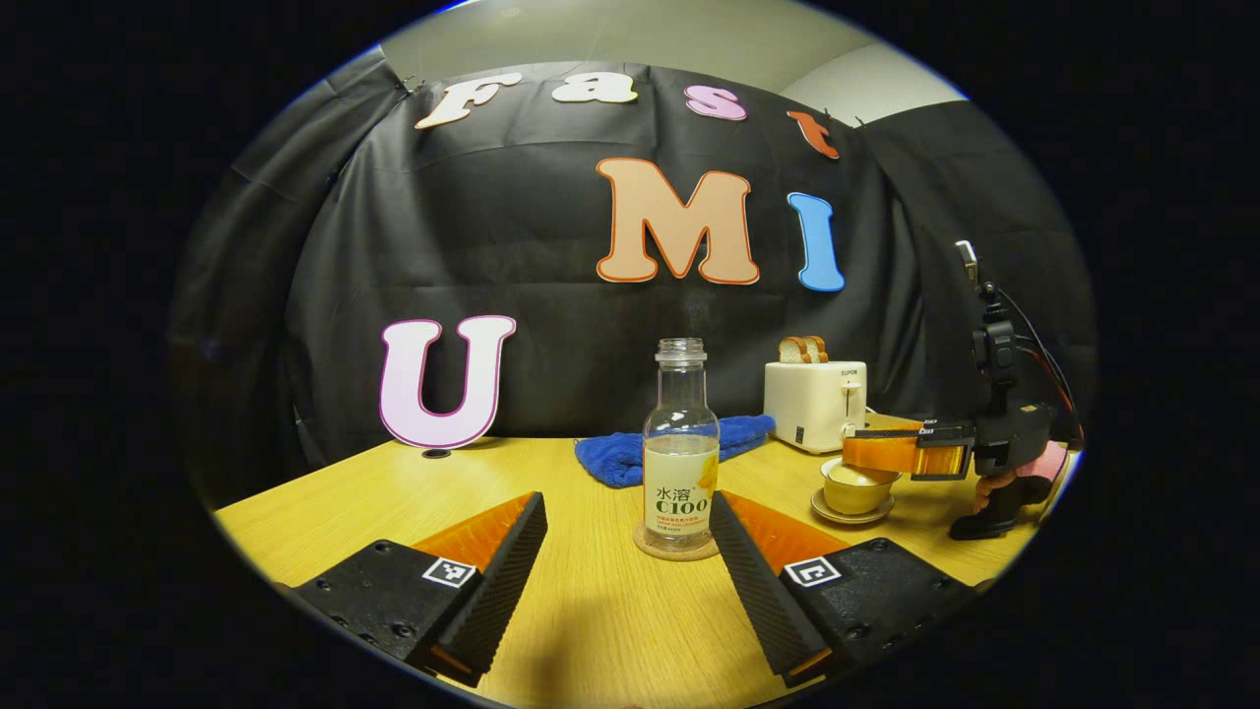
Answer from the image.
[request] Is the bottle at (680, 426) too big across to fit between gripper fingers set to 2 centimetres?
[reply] yes
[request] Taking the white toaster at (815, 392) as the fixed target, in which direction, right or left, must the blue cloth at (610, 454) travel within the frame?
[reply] right
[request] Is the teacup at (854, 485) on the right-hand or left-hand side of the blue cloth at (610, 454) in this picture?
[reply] right
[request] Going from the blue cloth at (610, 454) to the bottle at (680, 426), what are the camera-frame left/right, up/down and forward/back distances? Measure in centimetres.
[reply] right: 5.9, up: 8.8, back: 19.0
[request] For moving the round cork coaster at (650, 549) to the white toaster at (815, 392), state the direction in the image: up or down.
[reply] up
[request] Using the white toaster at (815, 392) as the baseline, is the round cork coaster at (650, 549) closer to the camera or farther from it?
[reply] closer
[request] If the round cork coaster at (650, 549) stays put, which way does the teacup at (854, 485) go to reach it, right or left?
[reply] left
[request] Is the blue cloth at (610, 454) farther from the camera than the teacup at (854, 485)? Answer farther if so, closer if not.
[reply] farther
